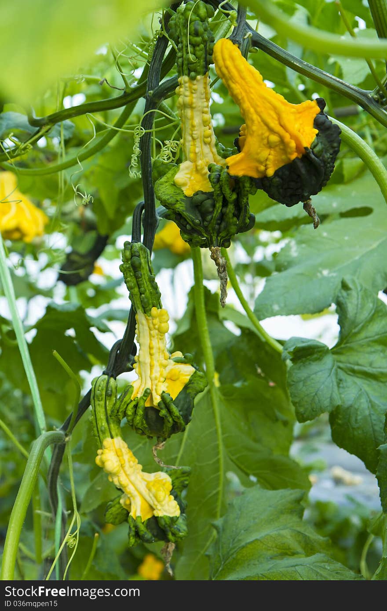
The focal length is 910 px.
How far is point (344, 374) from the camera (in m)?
0.794
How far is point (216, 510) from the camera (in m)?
0.972
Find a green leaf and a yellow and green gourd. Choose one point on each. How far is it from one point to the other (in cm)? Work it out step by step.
Green leaf: pixel (270, 541), depth ≈ 81.2 cm
Yellow and green gourd: pixel (153, 357), depth ≈ 62.7 cm
Offset in the image plane ≈ 19.9 cm
Depth offset = 81.2 − 62.7 = 18.5 cm
Straight-line distance = √(offset in the image plane² + depth offset²) = √(19.9² + 18.5²) = 27.2 cm
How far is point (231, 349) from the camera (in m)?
1.087
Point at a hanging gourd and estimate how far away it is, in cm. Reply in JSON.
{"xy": [277, 134], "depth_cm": 56.5}
